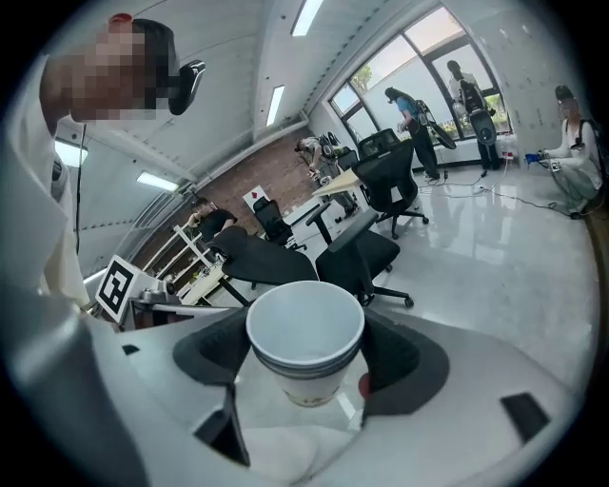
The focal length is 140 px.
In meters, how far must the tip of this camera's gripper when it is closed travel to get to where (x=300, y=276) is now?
0.696

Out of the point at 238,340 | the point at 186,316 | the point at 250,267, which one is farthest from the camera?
the point at 250,267

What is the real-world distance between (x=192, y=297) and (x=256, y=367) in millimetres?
932

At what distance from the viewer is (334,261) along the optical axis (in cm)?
96.5

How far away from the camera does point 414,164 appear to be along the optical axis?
2.371 metres

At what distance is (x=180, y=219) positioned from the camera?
3.245 meters

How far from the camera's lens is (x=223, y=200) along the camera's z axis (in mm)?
3695

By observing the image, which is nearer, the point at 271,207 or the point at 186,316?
the point at 186,316

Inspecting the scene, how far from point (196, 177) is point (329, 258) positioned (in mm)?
4141

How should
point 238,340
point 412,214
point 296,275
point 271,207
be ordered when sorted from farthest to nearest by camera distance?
point 271,207, point 412,214, point 296,275, point 238,340

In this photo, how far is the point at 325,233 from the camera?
112.9 centimetres

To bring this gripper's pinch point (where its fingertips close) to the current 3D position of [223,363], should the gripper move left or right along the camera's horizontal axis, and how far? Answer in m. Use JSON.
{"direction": "left", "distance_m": 0.035}

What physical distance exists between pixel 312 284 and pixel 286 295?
0.021m

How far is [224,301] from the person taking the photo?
110.11 inches

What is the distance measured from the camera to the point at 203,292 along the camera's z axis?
1159 millimetres

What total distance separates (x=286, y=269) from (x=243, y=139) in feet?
13.051

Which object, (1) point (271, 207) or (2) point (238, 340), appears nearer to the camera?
(2) point (238, 340)

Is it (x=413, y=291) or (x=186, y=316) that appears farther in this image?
(x=413, y=291)

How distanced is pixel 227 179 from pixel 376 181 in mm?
3964

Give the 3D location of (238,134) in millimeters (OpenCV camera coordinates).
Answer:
(-1563, -2546, 2781)

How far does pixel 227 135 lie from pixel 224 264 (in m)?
3.421

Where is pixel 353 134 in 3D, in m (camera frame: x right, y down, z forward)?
(1.383, -2.983, 3.350)

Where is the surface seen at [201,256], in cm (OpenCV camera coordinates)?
(-274.0, 40.4, 334.5)

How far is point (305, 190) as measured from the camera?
4.352 metres

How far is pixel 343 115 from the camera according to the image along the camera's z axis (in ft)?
10.240

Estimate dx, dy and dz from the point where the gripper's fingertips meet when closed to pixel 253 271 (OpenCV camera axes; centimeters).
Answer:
(-23.3, 9.2, 54.9)

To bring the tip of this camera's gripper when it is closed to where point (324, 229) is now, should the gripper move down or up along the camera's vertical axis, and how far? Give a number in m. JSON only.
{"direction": "up", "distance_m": 0.144}
